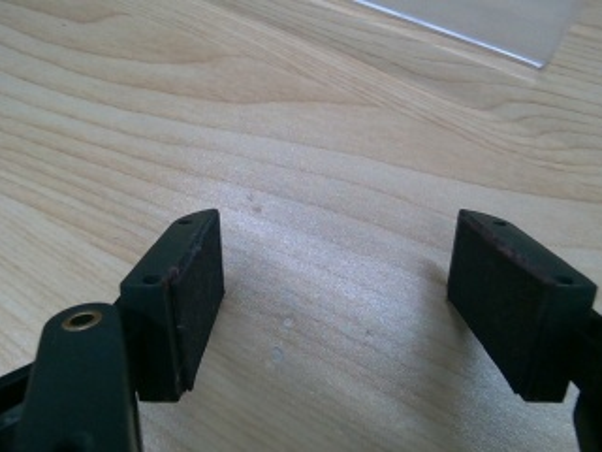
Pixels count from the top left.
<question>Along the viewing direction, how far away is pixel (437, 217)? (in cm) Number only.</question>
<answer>12.6</answer>
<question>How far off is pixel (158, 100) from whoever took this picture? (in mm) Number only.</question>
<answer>149</answer>
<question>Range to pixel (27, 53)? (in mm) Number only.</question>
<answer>162</answer>
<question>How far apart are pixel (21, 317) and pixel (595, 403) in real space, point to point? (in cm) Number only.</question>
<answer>13.1</answer>
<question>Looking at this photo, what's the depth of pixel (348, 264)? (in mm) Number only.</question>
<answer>118</answer>
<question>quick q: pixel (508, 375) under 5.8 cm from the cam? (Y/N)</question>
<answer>N</answer>
